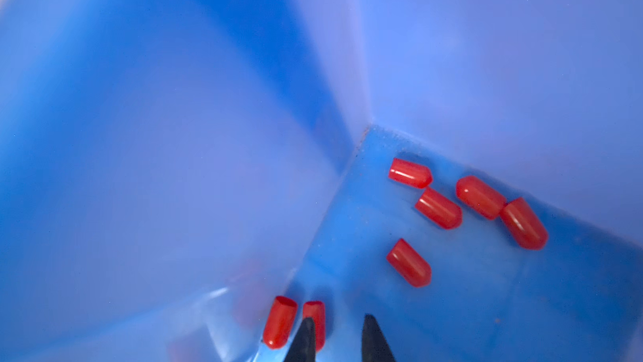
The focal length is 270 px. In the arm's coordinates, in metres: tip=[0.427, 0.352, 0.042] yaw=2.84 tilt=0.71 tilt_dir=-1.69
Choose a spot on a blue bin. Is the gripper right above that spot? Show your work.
Blue bin: pixel (516, 52)
Going straight down, the gripper lands at: (352, 311)
Gap right in the image ≈ 0.050 m
Gap up in the image ≈ 0.071 m
Image right, in the arm's axes = (cos(yaw), sin(yaw)) = (cos(2.84), sin(2.84)) = (-0.955, 0.297)
Image up, in the arm's axes = (-sin(yaw), cos(yaw)) = (-0.297, -0.955)
Move = gap right × image right + gap up × image up = 0.050 × (-0.955, 0.297) + 0.071 × (-0.297, -0.955) = (-0.069, -0.053) m
Goal = tip + move = (0.427, 0.352) + (-0.069, -0.053) = (0.358, 0.299) m
Distance to move = √((-0.069)² + (-0.053)²) = 0.087 m
Lined up (within 0.02 m)? 0.087 ≥ 0.02, so no
